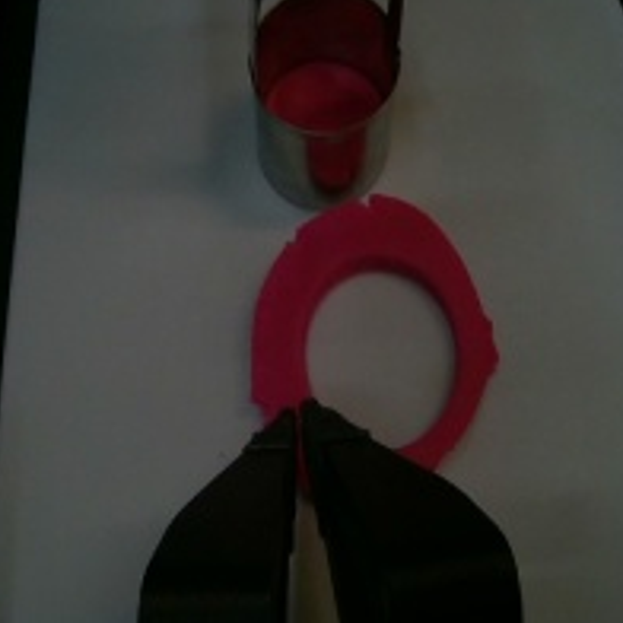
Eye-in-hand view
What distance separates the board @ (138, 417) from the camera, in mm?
It's 173 millimeters away.
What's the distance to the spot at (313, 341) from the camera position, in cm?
Close to 18.2 centimeters.
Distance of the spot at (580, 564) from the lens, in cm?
Roughly 15.5 centimeters from the viewpoint.
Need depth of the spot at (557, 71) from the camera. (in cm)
The depth is 22.4 centimeters.
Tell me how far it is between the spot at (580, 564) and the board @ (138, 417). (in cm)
Estimated: 15.0 centimeters.
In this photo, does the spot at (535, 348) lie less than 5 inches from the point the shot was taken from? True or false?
False
